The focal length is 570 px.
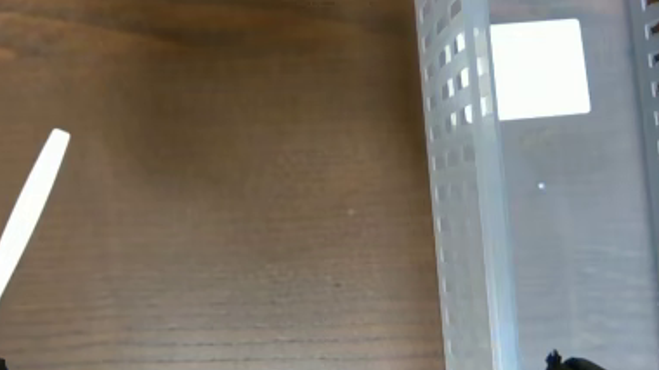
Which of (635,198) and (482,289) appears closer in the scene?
(482,289)

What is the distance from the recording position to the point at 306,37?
265mm

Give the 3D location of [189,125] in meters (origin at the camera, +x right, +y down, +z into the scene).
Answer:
(-0.065, -0.027, 0.255)

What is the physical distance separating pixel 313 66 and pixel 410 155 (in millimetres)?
61

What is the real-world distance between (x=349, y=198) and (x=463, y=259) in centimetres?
6.6

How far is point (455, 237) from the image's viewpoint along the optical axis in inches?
8.97

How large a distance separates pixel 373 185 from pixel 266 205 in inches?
2.00

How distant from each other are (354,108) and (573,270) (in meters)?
0.128

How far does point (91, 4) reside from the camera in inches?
9.89

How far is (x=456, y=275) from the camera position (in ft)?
0.746

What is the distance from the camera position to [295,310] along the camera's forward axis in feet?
0.844

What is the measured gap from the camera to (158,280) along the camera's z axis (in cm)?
24.9

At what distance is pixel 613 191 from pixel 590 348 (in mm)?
75

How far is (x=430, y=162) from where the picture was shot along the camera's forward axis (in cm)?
26.4

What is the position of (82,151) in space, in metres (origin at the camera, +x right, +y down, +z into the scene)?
(-0.113, -0.015, 0.247)

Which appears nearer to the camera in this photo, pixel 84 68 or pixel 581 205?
pixel 84 68

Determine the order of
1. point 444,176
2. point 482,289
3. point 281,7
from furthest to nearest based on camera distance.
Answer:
1. point 281,7
2. point 444,176
3. point 482,289

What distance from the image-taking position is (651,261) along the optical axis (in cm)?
28.2

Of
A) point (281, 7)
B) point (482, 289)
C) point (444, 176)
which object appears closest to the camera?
point (482, 289)

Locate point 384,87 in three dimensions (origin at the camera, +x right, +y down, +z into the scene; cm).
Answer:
(2.5, -4.6, 26.9)

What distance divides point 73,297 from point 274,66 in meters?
0.140

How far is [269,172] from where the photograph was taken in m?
0.259

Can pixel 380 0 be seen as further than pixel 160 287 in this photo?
Yes
